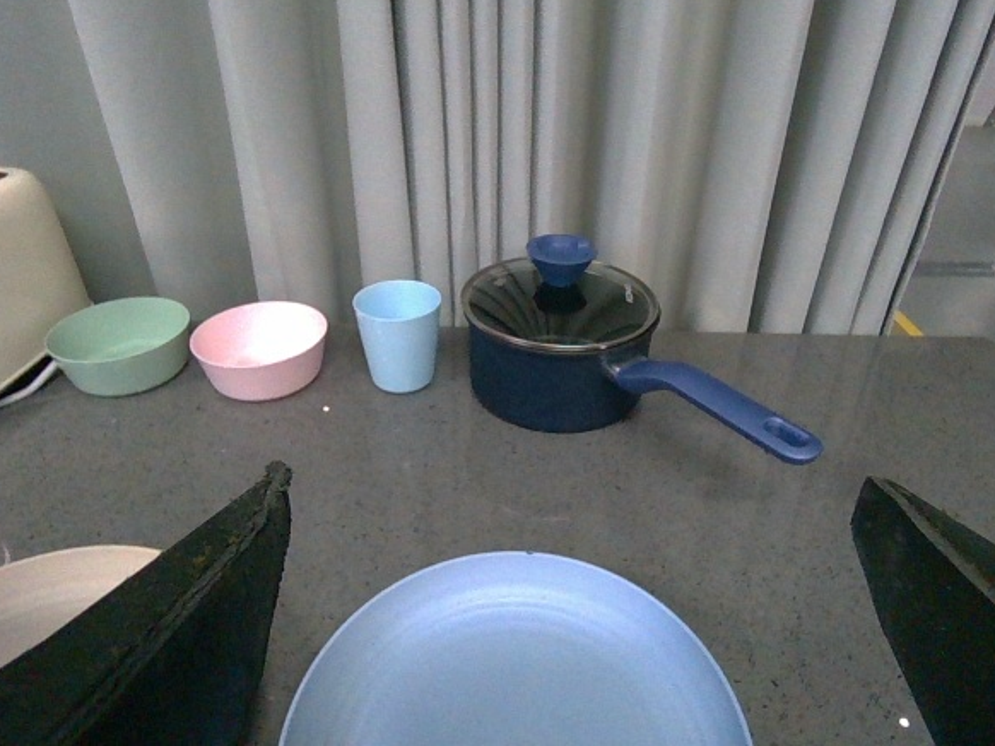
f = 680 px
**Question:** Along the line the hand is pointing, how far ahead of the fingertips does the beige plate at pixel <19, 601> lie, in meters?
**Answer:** 0.184m ahead.

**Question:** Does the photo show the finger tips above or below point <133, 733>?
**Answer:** The finger tips appear above point <133, 733> in the photo.

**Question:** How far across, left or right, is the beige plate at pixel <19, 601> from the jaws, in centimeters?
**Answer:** My estimate is 29.1cm to the left.

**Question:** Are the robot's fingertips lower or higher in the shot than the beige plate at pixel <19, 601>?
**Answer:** In the shot, the robot's fingertips appear higher than the beige plate at pixel <19, 601>.

